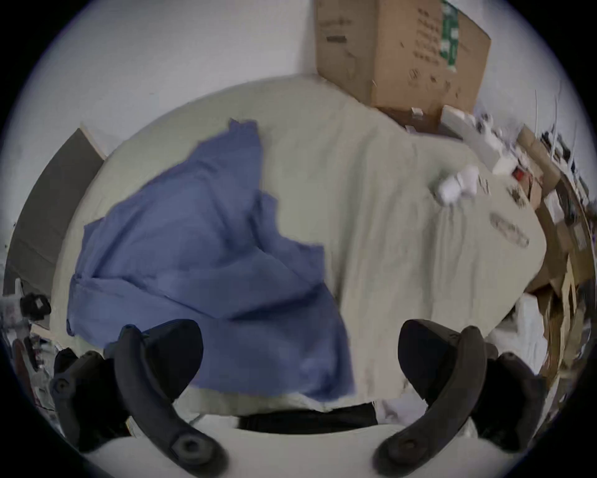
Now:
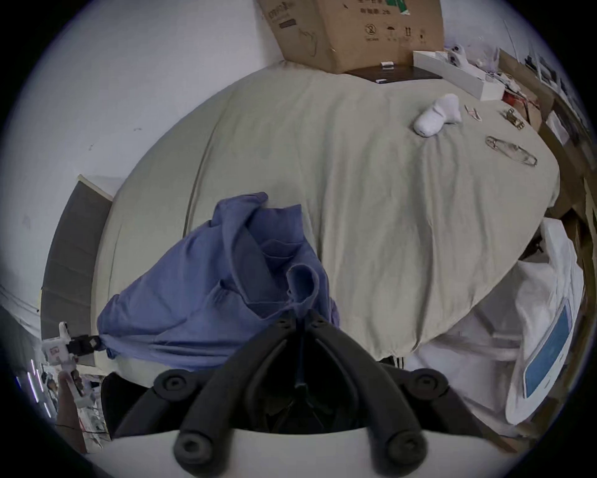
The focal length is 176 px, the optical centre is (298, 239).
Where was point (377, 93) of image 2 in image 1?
[406, 142]
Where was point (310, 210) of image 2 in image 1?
[333, 251]
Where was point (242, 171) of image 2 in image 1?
[259, 181]
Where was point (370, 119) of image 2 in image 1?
[399, 169]
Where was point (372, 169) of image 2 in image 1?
[394, 225]
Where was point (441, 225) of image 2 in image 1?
[442, 294]
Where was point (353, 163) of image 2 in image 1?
[378, 214]
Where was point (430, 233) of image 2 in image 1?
[432, 300]
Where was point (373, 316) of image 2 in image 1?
[372, 367]
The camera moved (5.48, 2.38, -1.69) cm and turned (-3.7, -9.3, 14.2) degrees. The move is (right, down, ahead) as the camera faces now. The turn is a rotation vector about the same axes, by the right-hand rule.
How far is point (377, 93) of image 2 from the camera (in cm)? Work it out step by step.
Same point in image 1: (406, 142)
Lens distortion: too large to triangulate
Depth ≈ 26.9 cm
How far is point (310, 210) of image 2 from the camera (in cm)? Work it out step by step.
Same point in image 1: (333, 251)
Lens distortion: small
Without the rotation = (333, 251) rotated by (3.7, 9.3, -14.2) degrees = (364, 227)
Disparity in x = 364 - 310 = 54 px
Pixels from centre = 364 - 298 = 66 px
Depth = (focal length · move right - pixels from centre · move ahead) / disparity = (176 · 5.48 - 66 · (-1.69)) / 54 = (964.48 - (-111.54)) / 54 = 1076.02 / 54 = 19.9 cm
